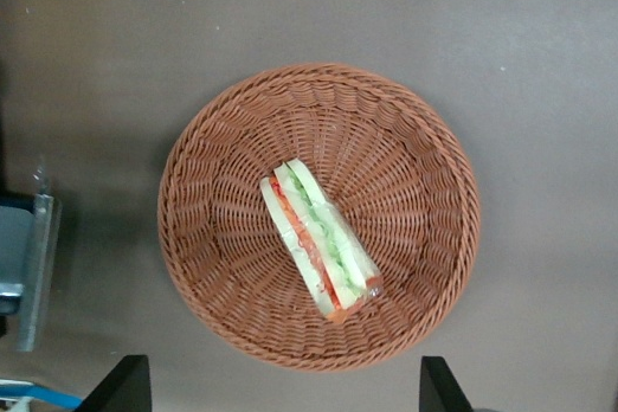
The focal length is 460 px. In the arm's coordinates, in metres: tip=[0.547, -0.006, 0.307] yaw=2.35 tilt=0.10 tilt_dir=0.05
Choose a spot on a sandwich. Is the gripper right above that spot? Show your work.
Sandwich: at (320, 239)
Where the gripper would land: (325, 209)
Error right in the picture ≈ -0.004 m
Error up in the picture ≈ -0.021 m
Picture right, in the arm's axes = (cos(yaw), sin(yaw)) = (cos(2.35), sin(2.35)) = (-0.703, 0.711)
Picture up, in the arm's axes = (-sin(yaw), cos(yaw)) = (-0.711, -0.703)
Move = error right × picture right + error up × picture up = -0.004 × (-0.703, 0.711) + (-0.021) × (-0.711, -0.703) = (0.018, 0.012) m
New position = tip + move = (0.547, -0.006) + (0.018, 0.012) = (0.565, 0.006) m
Length of the move = √(0.018² + 0.012²) = 0.022 m
Lined up (within 0.02 m)? 0.022 ≥ 0.02, so no
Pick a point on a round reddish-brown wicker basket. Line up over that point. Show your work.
Round reddish-brown wicker basket: at (207, 149)
Where the gripper would land: (325, 209)
Error right in the picture ≈ -0.110 m
Error up in the picture ≈ 0.050 m
Picture right, in the arm's axes = (cos(yaw), sin(yaw)) = (cos(2.35), sin(2.35)) = (-0.703, 0.711)
Picture up, in the arm's axes = (-sin(yaw), cos(yaw)) = (-0.711, -0.703)
Move = error right × picture right + error up × picture up = -0.110 × (-0.703, 0.711) + 0.050 × (-0.711, -0.703) = (0.042, -0.113) m
New position = tip + move = (0.547, -0.006) + (0.042, -0.113) = (0.589, -0.119) m
Length of the move = √(0.042² + (-0.113)²) = 0.121 m
Lined up before the move (within 0.02 m)? 0.121 ≥ 0.02, so no
